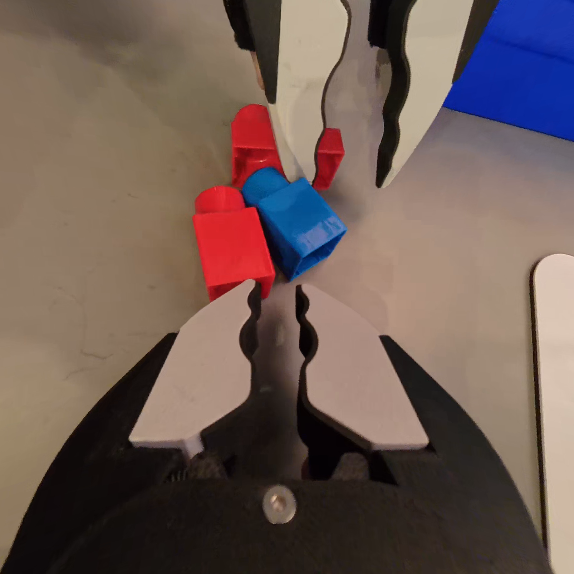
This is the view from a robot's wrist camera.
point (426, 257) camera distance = 192 mm
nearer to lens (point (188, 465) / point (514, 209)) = point (188, 465)
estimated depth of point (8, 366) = 127 mm
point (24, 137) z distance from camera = 171 mm
